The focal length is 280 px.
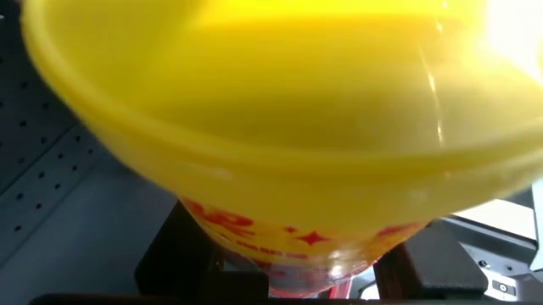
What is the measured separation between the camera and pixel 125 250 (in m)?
0.274

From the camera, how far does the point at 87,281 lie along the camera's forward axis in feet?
0.849

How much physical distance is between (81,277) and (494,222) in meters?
0.513

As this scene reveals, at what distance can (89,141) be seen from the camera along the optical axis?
0.308 meters

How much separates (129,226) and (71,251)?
0.185ft

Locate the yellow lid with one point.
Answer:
(281, 102)

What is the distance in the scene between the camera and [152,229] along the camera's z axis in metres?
0.286

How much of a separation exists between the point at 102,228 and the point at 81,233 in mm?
21

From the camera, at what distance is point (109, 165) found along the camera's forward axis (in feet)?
1.067

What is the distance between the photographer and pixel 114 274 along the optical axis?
0.262 metres

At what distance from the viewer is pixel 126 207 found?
0.298 metres

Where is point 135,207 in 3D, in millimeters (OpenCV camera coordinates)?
(-147, 55, 299)

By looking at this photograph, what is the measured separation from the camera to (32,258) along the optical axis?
26.6cm

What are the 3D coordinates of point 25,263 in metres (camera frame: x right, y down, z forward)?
(-0.235, 0.104, 0.263)
